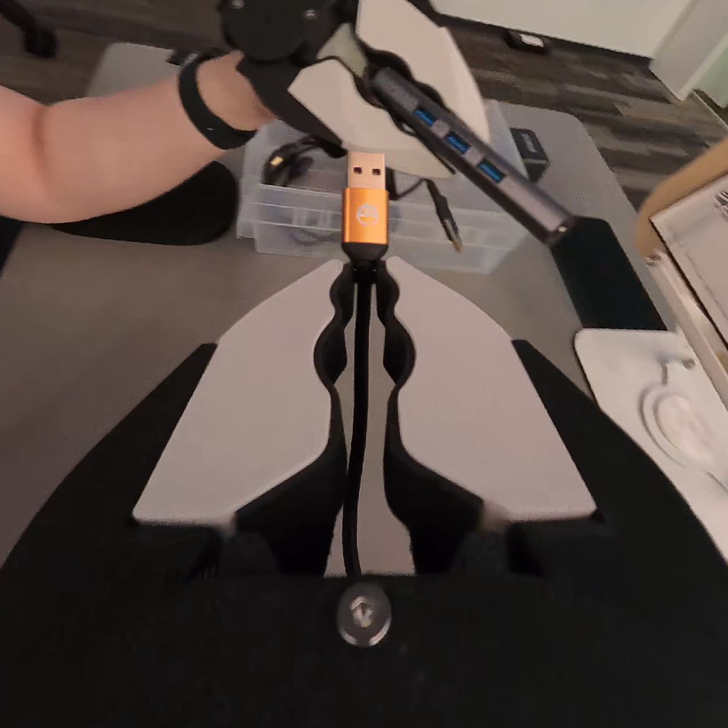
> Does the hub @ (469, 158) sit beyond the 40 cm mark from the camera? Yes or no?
no
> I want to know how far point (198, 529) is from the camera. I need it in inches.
2.7 in
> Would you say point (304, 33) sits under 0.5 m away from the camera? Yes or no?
yes
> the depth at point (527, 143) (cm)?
57.2 cm
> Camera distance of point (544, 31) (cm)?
258.2 cm
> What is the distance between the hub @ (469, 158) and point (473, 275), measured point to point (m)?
0.348 m
